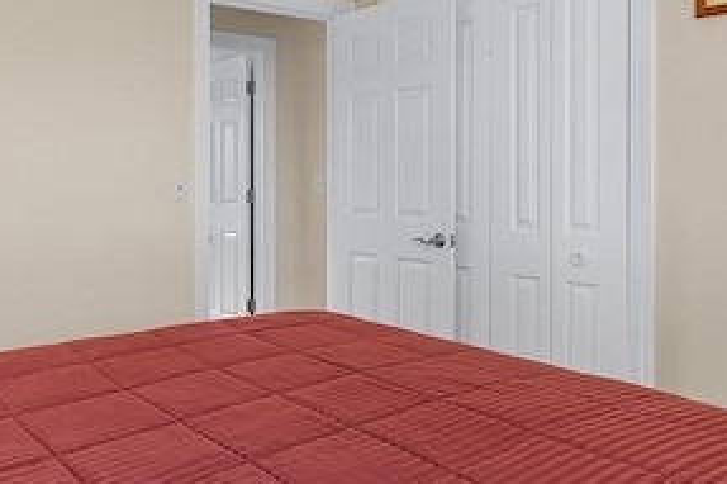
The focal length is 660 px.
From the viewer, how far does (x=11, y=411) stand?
121 cm

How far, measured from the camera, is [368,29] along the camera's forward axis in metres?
3.39

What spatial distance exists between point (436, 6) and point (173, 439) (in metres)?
2.51

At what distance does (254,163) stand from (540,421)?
3.69m

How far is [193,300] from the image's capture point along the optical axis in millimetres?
3131

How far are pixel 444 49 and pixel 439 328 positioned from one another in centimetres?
128

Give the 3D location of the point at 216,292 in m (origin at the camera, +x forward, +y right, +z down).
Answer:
(5.07, -1.16, 0.38)

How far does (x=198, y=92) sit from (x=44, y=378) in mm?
1932

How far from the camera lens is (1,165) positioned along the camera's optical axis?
2542 mm

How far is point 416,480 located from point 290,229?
358 cm

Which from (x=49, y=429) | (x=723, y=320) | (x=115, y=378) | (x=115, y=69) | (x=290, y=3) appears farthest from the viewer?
(x=290, y=3)

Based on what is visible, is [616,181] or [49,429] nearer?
[49,429]

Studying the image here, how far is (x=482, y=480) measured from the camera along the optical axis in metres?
0.99

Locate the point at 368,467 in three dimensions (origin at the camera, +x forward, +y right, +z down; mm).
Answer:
(1019, 0, 331)

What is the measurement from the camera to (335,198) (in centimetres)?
371

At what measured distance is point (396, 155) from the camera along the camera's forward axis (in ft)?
10.8

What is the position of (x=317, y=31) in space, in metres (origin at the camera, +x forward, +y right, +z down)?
(4.16, -0.31, -1.35)

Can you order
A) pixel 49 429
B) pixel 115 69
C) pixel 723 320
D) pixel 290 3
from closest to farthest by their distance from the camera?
pixel 49 429 → pixel 723 320 → pixel 115 69 → pixel 290 3

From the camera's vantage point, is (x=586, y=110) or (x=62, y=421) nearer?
(x=62, y=421)

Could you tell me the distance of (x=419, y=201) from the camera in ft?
10.5

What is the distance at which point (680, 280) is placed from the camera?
2.48 metres

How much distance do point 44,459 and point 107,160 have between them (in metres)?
2.06

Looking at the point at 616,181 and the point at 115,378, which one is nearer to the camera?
the point at 115,378
